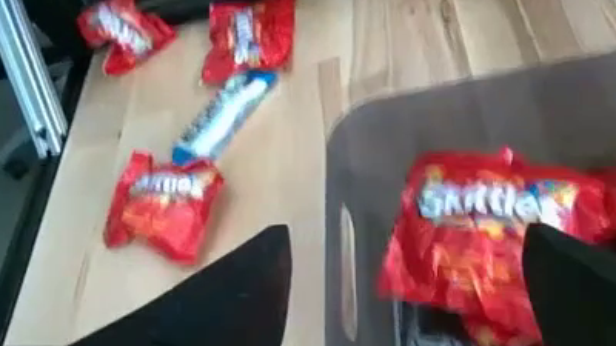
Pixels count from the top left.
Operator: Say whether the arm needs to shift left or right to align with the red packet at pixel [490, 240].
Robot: Right.
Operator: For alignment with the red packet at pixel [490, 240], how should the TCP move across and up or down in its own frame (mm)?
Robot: Right: 39 millimeters, down: 45 millimeters.
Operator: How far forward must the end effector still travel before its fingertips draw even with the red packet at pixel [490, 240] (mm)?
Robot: 80 millimeters.
